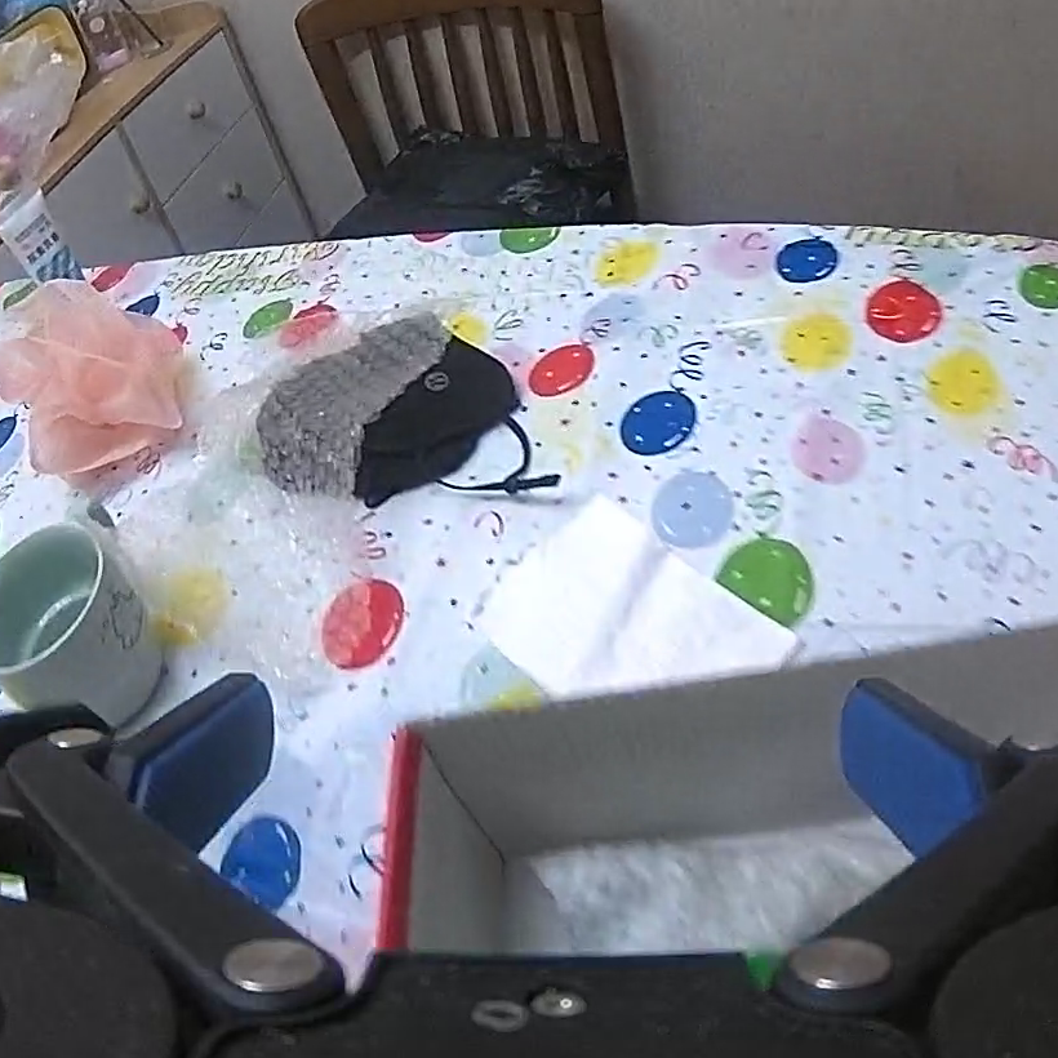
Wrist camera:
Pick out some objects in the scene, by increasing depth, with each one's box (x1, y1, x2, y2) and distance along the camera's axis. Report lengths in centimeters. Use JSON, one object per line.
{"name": "clear bubble wrap", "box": [530, 817, 911, 955], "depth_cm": 27.8}
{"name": "white paper napkin", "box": [479, 498, 797, 698], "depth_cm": 40.3}

